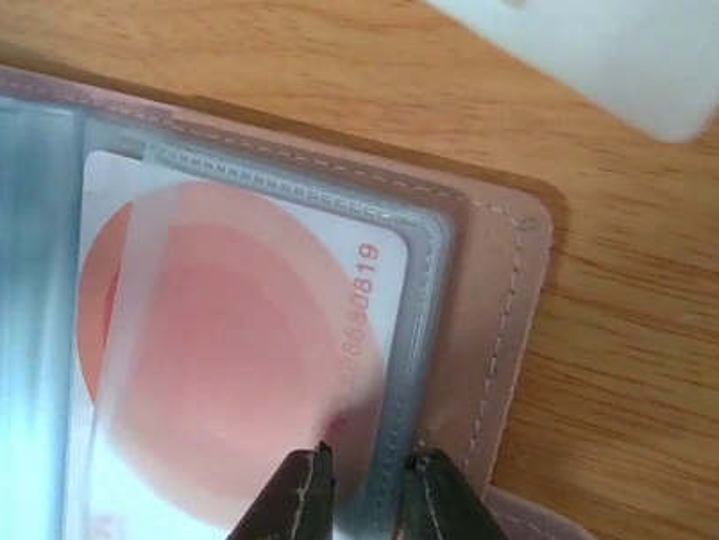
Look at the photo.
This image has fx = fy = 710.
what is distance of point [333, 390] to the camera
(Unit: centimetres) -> Point [333, 390] sits about 9.7 cm away.
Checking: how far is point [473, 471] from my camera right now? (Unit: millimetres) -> I'd estimate 97 mm.
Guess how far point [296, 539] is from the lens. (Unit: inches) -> Close to 2.9 in.
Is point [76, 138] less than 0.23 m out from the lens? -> Yep
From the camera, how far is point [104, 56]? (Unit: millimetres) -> Depth: 112 mm.
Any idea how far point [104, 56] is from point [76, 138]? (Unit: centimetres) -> My estimate is 1.5 cm.
